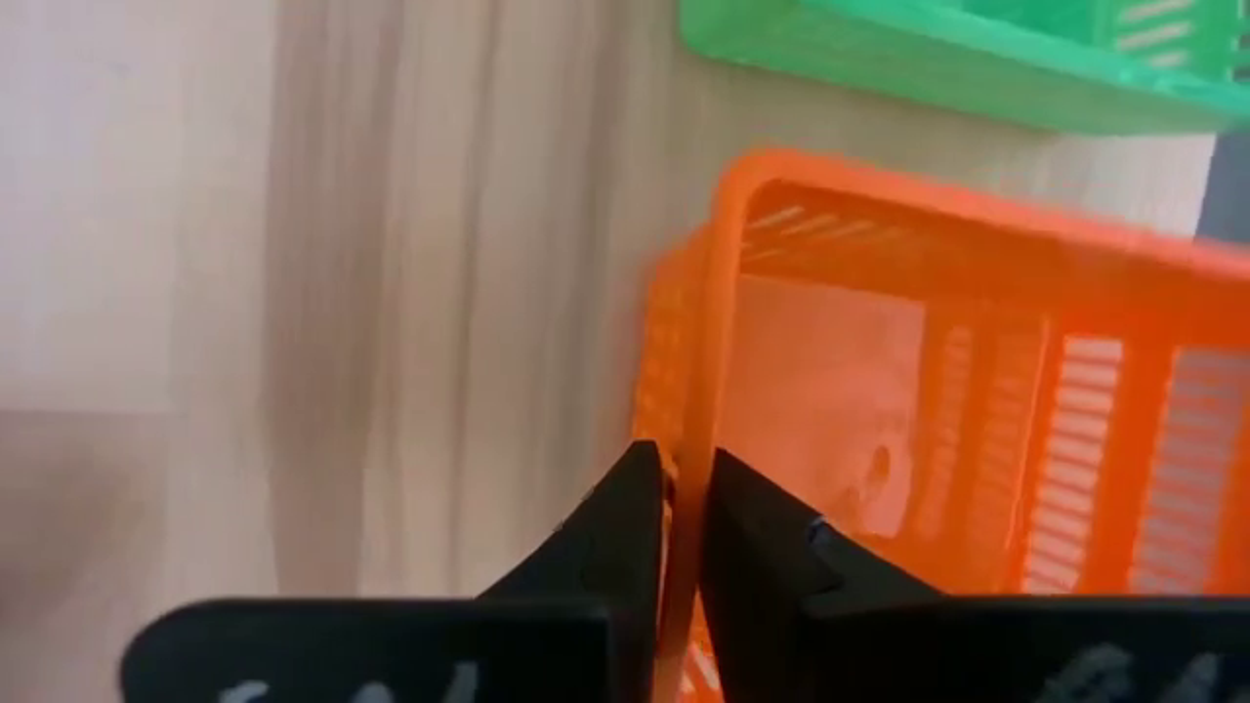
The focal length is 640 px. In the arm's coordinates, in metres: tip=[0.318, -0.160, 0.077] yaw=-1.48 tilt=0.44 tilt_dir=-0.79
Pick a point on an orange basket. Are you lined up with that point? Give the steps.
Orange basket: pixel (938, 409)
Spot straight below the gripper: (559, 396)
Offset right in the picture ≈ 0.110 m
Offset up in the picture ≈ -0.005 m
Picture right, in the arm's axes = (cos(yaw), sin(yaw)) = (cos(-1.48), sin(-1.48)) = (0.091, -0.996)
Picture up, in the arm's axes = (-sin(yaw), cos(yaw)) = (0.996, 0.091)
Move = offset right × picture right + offset up × picture up = 0.110 × (0.091, -0.996) + (-0.005) × (0.996, 0.091) = (0.005, -0.110) m
Goal = tip + move = (0.318, -0.160) + (0.005, -0.110) = (0.323, -0.270) m
Distance to move = √(0.005² + (-0.110)²) = 0.110 m
Lined up (within 0.02 m)? 0.110 ≥ 0.02, so no
